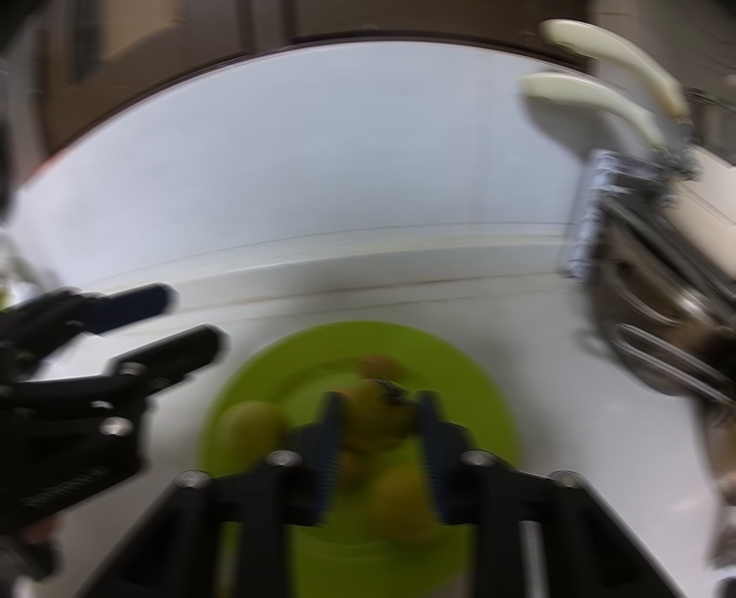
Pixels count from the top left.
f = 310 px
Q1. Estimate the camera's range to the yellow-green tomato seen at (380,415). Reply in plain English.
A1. Estimated at 0.097 metres.

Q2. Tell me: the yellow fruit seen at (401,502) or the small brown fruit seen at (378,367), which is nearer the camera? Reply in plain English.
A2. That's the yellow fruit.

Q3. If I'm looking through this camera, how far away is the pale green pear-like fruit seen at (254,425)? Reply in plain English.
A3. It's roughly 0.168 metres from the lens.

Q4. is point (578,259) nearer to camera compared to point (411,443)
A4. no

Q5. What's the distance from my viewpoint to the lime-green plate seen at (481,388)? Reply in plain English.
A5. 0.210 metres, roughly.

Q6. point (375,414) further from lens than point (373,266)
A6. no

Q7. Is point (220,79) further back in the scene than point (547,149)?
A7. no

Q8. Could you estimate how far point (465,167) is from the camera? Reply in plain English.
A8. 0.268 metres.

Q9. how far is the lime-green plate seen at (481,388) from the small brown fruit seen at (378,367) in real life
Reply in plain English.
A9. Around 0.078 metres.

